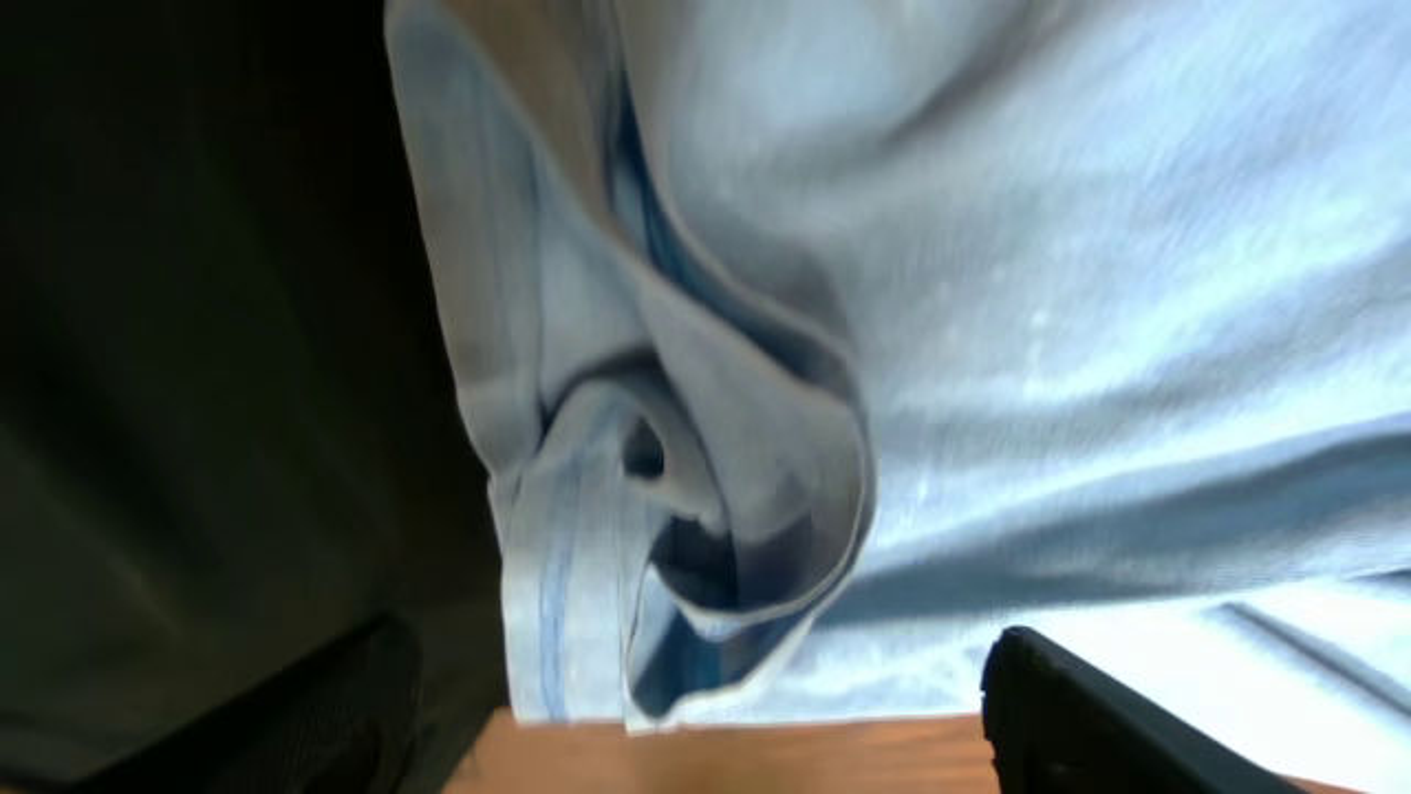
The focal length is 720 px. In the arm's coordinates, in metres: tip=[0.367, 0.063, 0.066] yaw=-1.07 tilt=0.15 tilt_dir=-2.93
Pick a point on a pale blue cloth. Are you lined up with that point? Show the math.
Pale blue cloth: pixel (761, 329)
Where the gripper would land: (715, 436)
Error right in the picture ≈ 0.007 m
Error up in the picture ≈ 0.021 m
Picture right, in the arm's axes = (cos(yaw), sin(yaw)) = (cos(-1.07), sin(-1.07)) = (0.480, -0.877)
Picture up, in the arm's axes = (-sin(yaw), cos(yaw)) = (0.877, 0.480)
Move = error right · picture right + error up · picture up = 0.007 · (0.480, -0.877) + 0.021 · (0.877, 0.480) = (0.022, 0.004) m
Target = tip + move = (0.367, 0.063) + (0.022, 0.004) = (0.389, 0.067) m
Length of the move = √(0.022² + 0.004²) = 0.022 m
Lined up (within 0.02 m)? 0.022 ≥ 0.02, so no
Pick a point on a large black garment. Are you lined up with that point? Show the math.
Large black garment: pixel (243, 481)
Where the gripper would land: (715, 436)
Error right in the picture ≈ -0.102 m
Error up in the picture ≈ -0.020 m
Picture right, in the arm's axes = (cos(yaw), sin(yaw)) = (cos(-1.07), sin(-1.07)) = (0.480, -0.877)
Picture up, in the arm's axes = (-sin(yaw), cos(yaw)) = (0.877, 0.480)
Move = error right · picture right + error up · picture up = -0.102 · (0.480, -0.877) + (-0.020) · (0.877, 0.480) = (-0.067, 0.080) m
Target = tip + move = (0.367, 0.063) + (-0.067, 0.080) = (0.300, 0.143) m
Length of the move = √((-0.067)² + 0.080²) = 0.104 m
Lined up (within 0.02 m)? 0.104 ≥ 0.02, so no
